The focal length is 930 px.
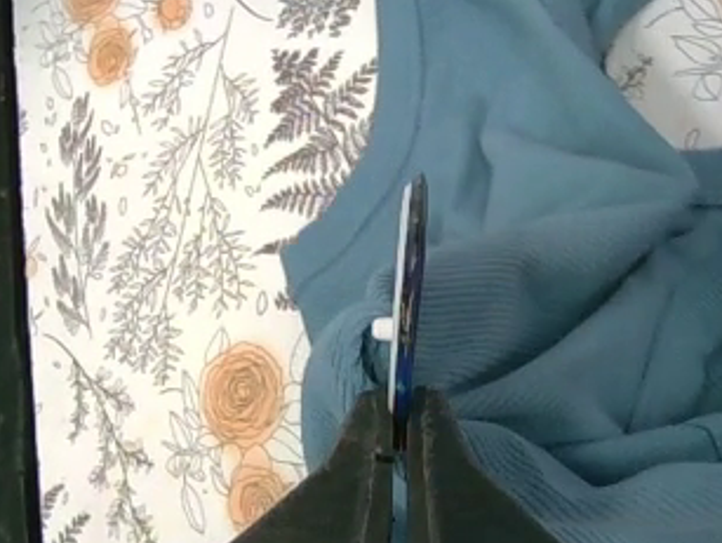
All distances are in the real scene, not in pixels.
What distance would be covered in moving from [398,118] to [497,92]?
42 mm

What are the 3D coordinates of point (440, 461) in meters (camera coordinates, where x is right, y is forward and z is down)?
(0.009, 0.108, 0.022)

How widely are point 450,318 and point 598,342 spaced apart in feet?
0.159

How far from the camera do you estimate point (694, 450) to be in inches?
9.35

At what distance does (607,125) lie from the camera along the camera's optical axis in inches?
10.75

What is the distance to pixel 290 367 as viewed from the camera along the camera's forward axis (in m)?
0.348

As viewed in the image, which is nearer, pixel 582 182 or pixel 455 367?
pixel 455 367

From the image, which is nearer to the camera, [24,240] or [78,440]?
[78,440]

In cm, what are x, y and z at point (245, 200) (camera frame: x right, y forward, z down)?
(-4.5, 37.3, -2.8)

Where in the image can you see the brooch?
(410, 271)

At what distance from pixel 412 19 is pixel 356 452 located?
248 millimetres

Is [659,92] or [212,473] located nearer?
[659,92]

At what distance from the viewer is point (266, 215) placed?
0.366 metres

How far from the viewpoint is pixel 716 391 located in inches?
9.95

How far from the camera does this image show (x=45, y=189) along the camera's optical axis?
43.6 centimetres

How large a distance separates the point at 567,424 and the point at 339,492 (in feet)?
0.492

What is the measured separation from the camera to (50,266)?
16.73 inches

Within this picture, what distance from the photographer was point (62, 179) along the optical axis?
1.415 ft

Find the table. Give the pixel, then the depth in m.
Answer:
(177, 71), 0.404 m
